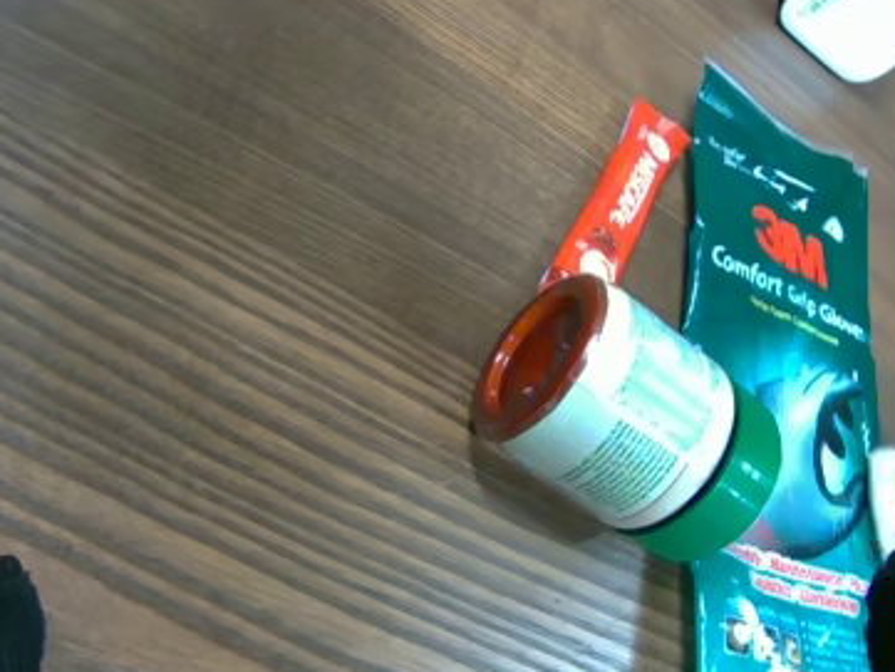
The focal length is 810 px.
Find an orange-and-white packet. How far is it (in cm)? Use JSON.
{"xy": [601, 239], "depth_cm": 32.9}
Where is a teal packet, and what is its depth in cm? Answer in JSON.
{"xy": [779, 241], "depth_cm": 39.0}
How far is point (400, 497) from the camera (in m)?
0.256
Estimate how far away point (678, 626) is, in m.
0.301
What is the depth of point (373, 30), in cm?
31.1
